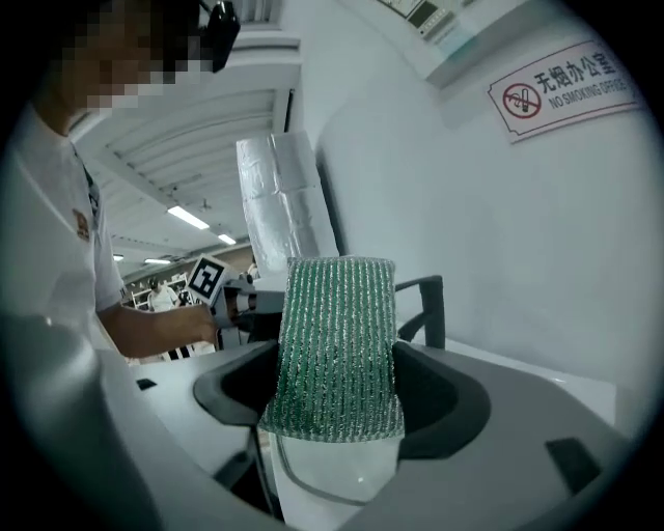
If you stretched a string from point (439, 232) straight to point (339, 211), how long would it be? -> 19.8 inches
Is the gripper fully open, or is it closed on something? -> It appears to be closed on a green and silver striped pad.
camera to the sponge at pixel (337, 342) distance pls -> 3.9 inches
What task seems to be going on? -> A gripper seems to be picking up or moving a green and silver striped scrubbing pad.
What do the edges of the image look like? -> The corners and edges are dark, as if seen through a round wide-angle lens.
